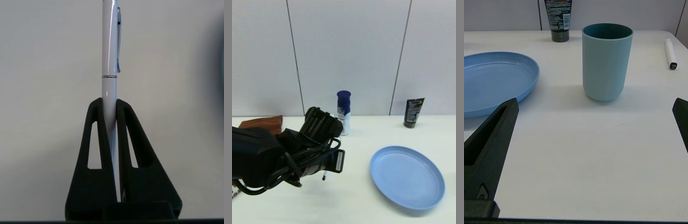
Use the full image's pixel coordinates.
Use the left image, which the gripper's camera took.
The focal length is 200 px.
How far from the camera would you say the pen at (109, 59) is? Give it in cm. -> 12.0cm
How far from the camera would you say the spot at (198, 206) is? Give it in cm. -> 19.1cm
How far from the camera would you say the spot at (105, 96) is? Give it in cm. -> 12.0cm
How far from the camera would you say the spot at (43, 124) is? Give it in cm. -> 17.7cm
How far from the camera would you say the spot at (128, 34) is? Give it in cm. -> 20.0cm
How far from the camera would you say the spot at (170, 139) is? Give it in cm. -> 19.4cm
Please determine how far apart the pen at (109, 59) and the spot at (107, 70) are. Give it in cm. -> 0.6cm
